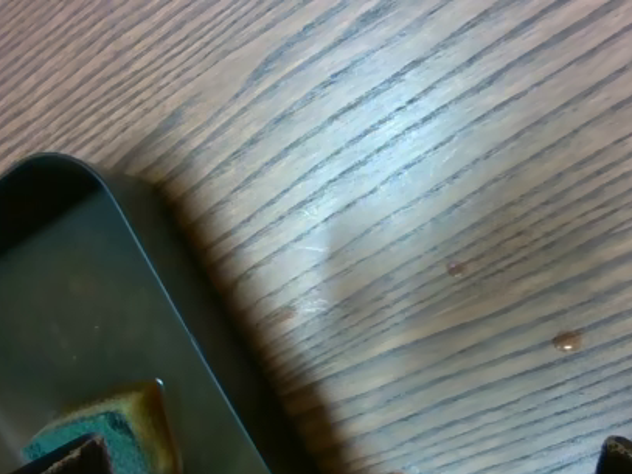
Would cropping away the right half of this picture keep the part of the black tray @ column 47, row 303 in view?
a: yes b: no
a
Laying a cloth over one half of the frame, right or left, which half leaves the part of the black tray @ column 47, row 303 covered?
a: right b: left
b
